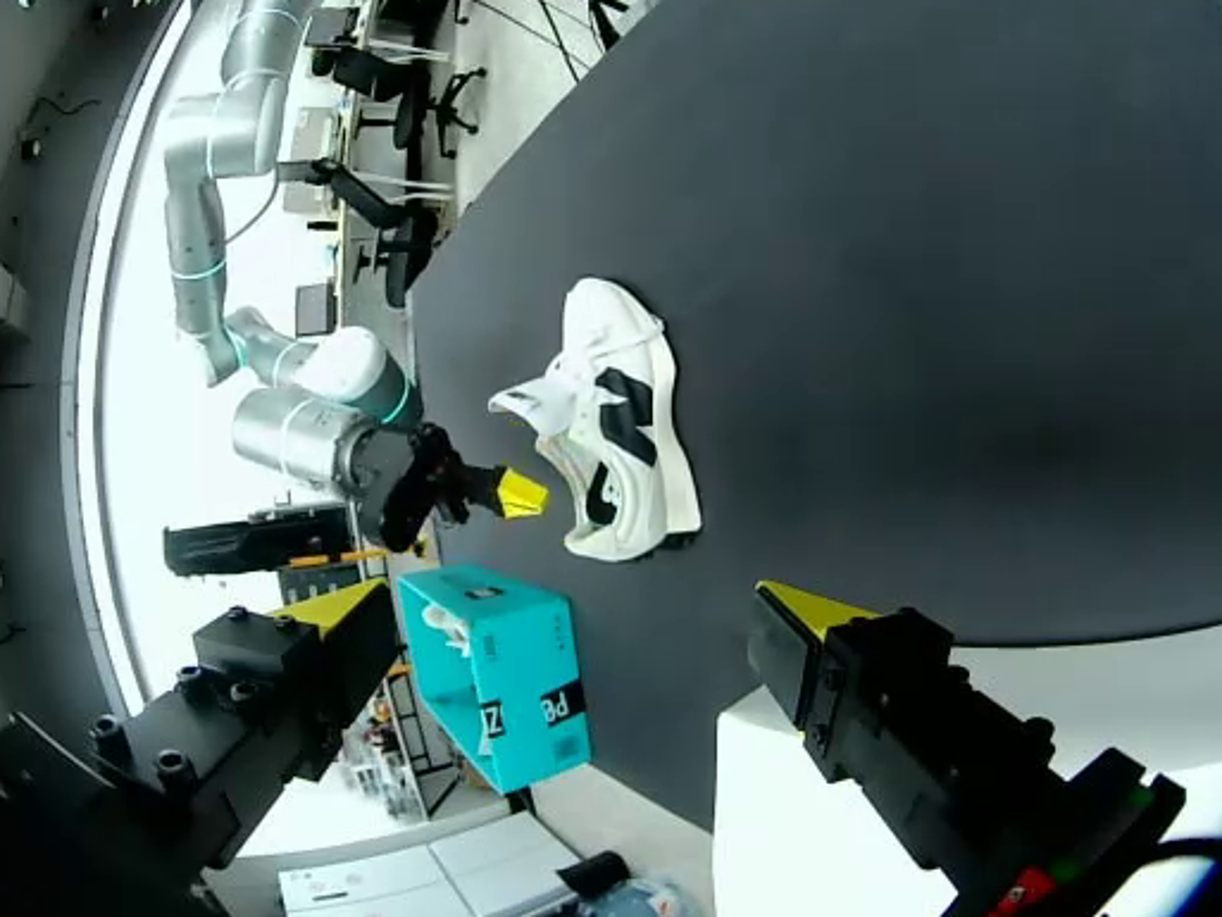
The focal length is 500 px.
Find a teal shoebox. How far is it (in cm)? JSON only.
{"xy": [508, 699], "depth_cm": 58.7}
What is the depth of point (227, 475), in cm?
271.2
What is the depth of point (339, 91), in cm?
344.3
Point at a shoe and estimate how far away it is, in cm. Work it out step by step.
Pixel: (596, 410)
Edges: (562, 342), (669, 534)
Size in the image = √((669 − 562)² + (534 − 342)²) = 220 px
True size ≈ 21.2 cm
Depth = focal length × true size ÷ size in the image = 500 × 21.2 ÷ 220 = 48.2 cm
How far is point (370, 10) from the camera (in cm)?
305.5
